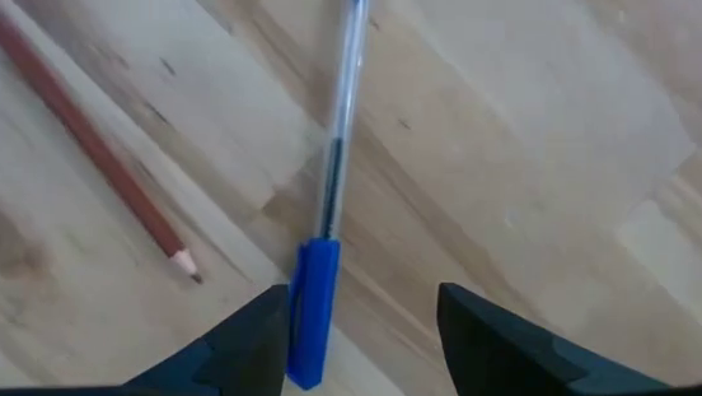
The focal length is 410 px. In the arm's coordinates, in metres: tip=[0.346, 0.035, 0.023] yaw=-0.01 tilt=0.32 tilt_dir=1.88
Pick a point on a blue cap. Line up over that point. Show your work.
Blue cap: pixel (312, 306)
Spot straight below the gripper: (369, 279)
Gap right in the picture ≈ -0.019 m
Gap up in the picture ≈ -0.007 m
Picture right, in the arm's axes = (cos(yaw), sin(yaw)) = (cos(-0.01), sin(-0.01)) = (1.000, -0.010)
Picture up, in the arm's axes = (-sin(yaw), cos(yaw)) = (0.010, 1.000)
Move = gap right × picture right + gap up × picture up = -0.019 × (1.000, -0.010) + (-0.007) × (0.010, 1.000) = (-0.019, -0.007) m
Goal = tip + move = (0.346, 0.035) + (-0.019, -0.007) = (0.327, 0.028) m
Distance to move = √((-0.019)² + (-0.007)²) = 0.02025 m
Already lined up (within 0.02 m)? 0.02025 ≥ 0.02, so no
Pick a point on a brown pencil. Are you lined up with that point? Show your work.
Brown pencil: pixel (80, 127)
Spot straight below the gripper: (369, 279)
Gap right in the picture ≈ -0.100 m
Gap up in the picture ≈ 0.052 m
Picture right, in the arm's axes = (cos(yaw), sin(yaw)) = (cos(-0.01), sin(-0.01)) = (1.000, -0.010)
Picture up, in the arm's axes = (-sin(yaw), cos(yaw)) = (0.010, 1.000)
Move = gap right × picture right + gap up × picture up = -0.100 × (1.000, -0.010) + 0.052 × (0.010, 1.000) = (-0.099, 0.053) m
Goal = tip + move = (0.346, 0.035) + (-0.099, 0.053) = (0.247, 0.088) m
Distance to move = √((-0.099)² + 0.053²) = 0.112 m
Lined up (within 0.02 m)? 0.112 ≥ 0.02, so no
